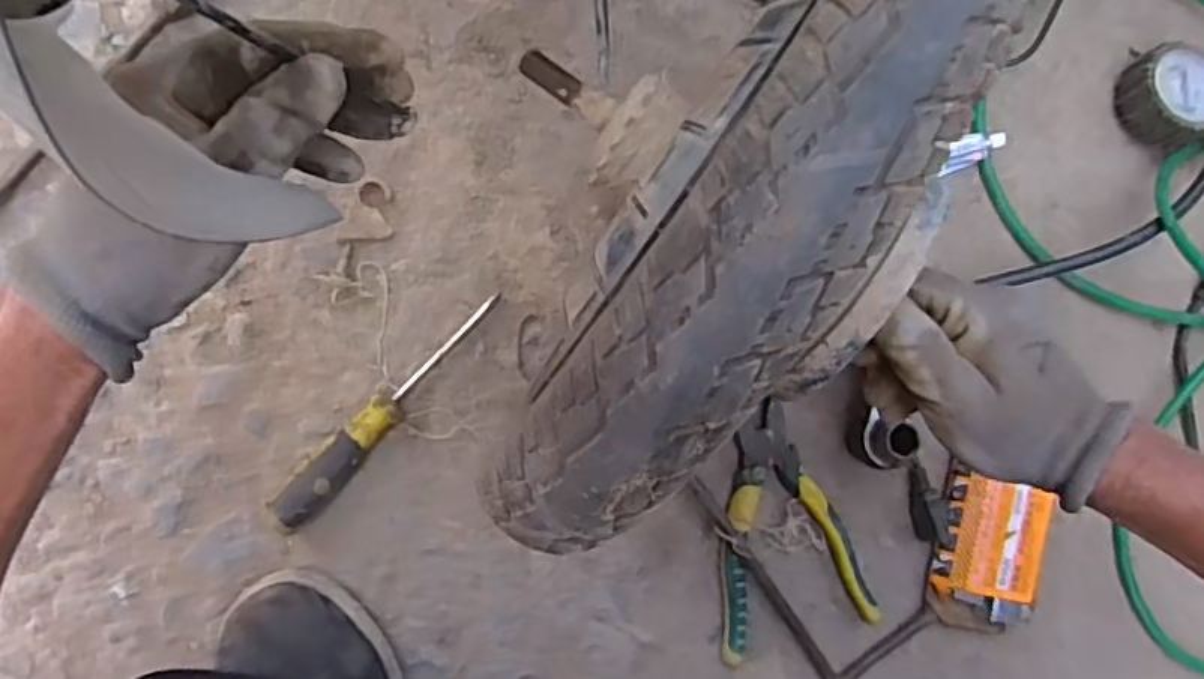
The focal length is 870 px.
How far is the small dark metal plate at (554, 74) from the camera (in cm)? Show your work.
Opposite edges: (522, 56), (578, 97)
Actual span across the view ≈ 3.2 cm
Span in pixels = √((578 - 522)² + (97 - 56)²) = 69 px
Distance from the camera = focal length · actual span / span in pixels = 870 · 3.2 / 69 = 40.3 cm
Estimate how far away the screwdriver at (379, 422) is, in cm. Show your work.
Opposite edges: (491, 295), (279, 525)
Actual span across the view ≈ 19.4 cm
Span in pixels = √((491 - 279)² + (525 - 295)²) = 313 px
Distance from the camera = focal length · actual span / span in pixels = 870 · 19.4 / 313 = 53.9 cm
